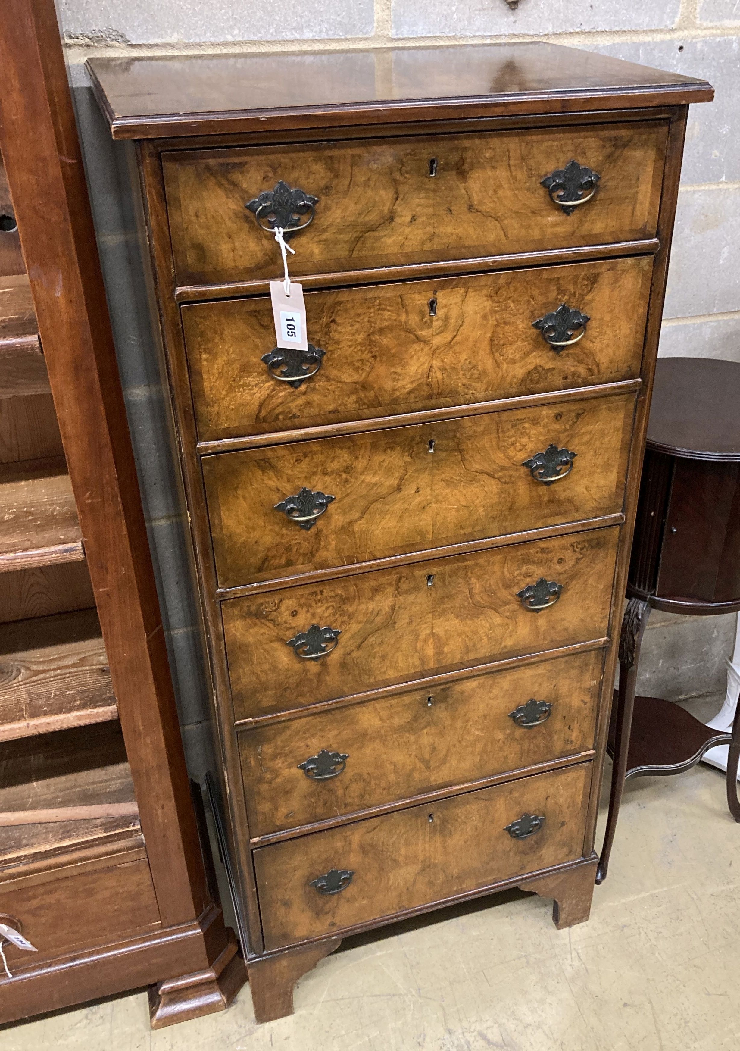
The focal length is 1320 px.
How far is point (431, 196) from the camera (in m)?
1.328
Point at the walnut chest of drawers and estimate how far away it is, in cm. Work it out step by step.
Location: (405, 456)
Edges: (390, 920), (412, 51)
Size in pixels = sqrt((412 - 390)**2 + (920 - 51)**2) = 869 px
Physical size ~ 95.8 cm
Depth = focal length * physical size / size in pixels = 1320 * 95.8 / 869 = 145.5 cm
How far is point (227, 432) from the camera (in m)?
1.379
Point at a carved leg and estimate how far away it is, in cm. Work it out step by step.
Location: (623, 716)
Edges: (602, 882), (638, 598)
Size in pixels = sqrt((638 - 602)**2 + (882 - 598)**2) = 286 px
Physical size ~ 39.9 cm
Depth = focal length * physical size / size in pixels = 1320 * 39.9 / 286 = 184.2 cm
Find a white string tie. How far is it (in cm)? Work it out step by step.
Location: (285, 258)
Edges: (280, 226), (289, 294)
Size in pixels = sqrt((289 - 280)**2 + (294 - 226)**2) = 69 px
Physical size ~ 6.8 cm
Depth = focal length * physical size / size in pixels = 1320 * 6.8 / 69 = 130.1 cm
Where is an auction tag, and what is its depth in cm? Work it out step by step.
Location: (289, 315)
Edges: (282, 281), (296, 349)
Size in pixels = sqrt((296 - 282)**2 + (349 - 281)**2) = 69 px
Physical size ~ 7.0 cm
Depth = focal length * physical size / size in pixels = 1320 * 7.0 / 69 = 133.9 cm
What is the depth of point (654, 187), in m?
1.383
